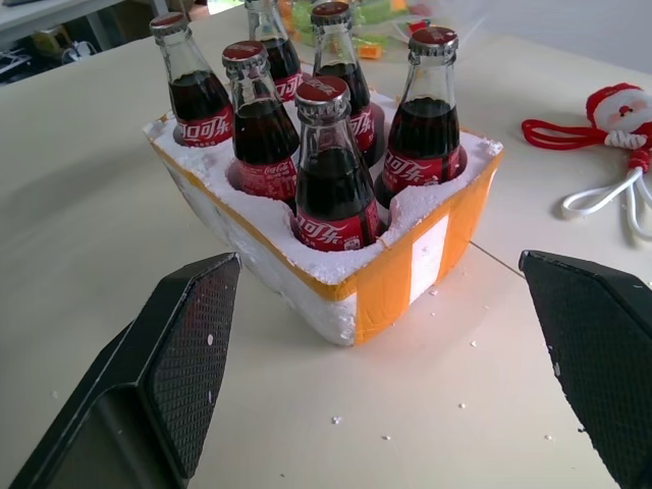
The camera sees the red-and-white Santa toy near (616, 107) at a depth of seventeen inches.
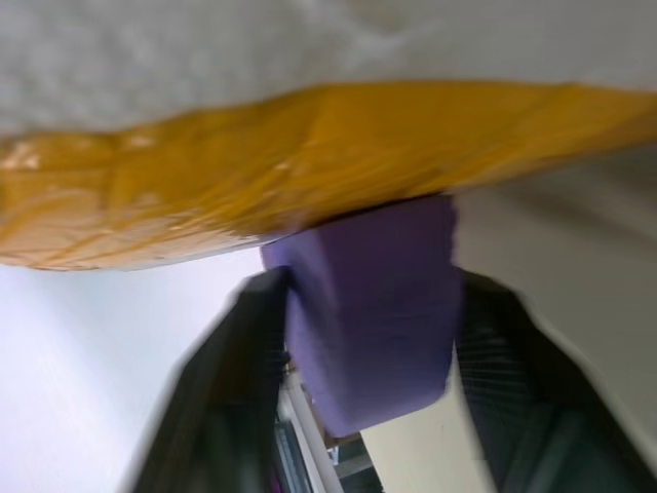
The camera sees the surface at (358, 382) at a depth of three inches.
